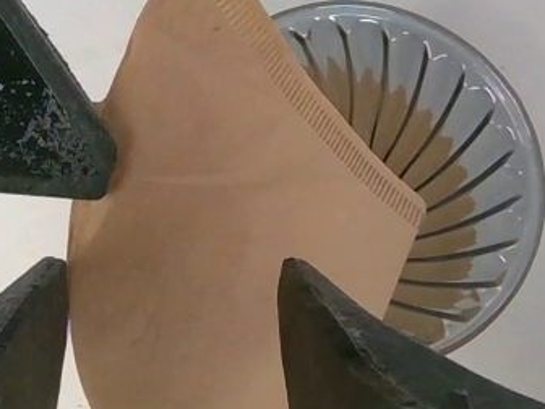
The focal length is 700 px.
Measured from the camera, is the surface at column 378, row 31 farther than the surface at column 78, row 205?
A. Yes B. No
A. Yes
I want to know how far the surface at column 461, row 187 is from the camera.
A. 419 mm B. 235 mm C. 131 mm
B. 235 mm
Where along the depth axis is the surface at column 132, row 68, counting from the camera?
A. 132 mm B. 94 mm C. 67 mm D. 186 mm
A. 132 mm
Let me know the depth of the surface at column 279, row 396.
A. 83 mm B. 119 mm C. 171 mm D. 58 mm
C. 171 mm
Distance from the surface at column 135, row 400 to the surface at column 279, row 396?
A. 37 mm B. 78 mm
A. 37 mm
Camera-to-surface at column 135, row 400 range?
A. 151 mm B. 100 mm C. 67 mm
A. 151 mm
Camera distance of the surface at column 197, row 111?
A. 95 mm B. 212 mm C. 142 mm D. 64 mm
C. 142 mm
